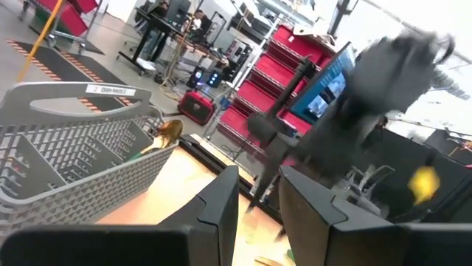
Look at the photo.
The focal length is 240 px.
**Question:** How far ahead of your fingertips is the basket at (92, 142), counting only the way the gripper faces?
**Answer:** ~9.8 inches

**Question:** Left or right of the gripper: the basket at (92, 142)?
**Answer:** Left

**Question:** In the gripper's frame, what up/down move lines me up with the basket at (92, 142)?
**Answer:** 3.3 inches down

